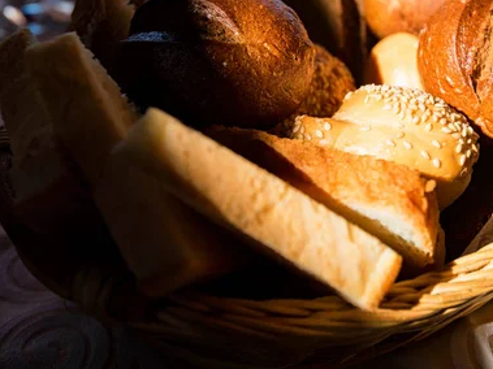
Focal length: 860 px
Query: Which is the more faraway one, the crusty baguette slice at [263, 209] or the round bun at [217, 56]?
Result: round bun
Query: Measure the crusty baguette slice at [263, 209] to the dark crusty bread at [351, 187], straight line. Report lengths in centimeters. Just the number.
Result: 4.0
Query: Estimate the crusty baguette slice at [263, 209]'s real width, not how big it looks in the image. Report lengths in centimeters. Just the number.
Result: 2.3
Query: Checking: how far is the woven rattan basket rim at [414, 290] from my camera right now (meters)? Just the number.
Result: 0.312
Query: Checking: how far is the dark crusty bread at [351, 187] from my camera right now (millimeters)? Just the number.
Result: 323
